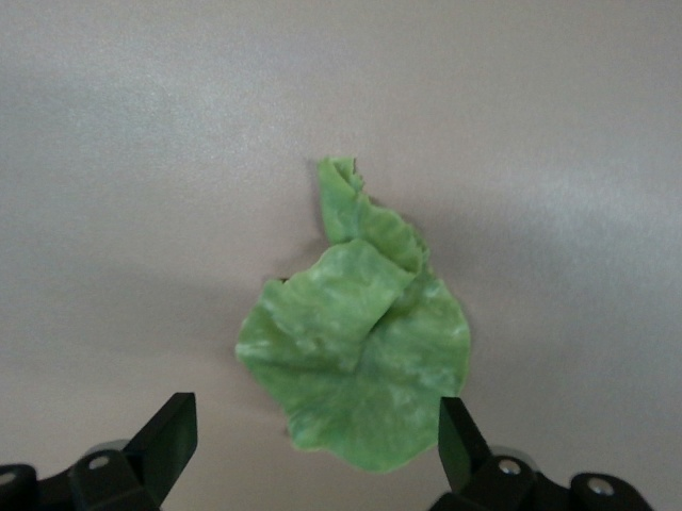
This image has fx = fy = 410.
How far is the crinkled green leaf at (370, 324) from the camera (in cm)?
19.7
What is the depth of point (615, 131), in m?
0.18
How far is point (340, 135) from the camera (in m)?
0.19
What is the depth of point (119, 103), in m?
0.18
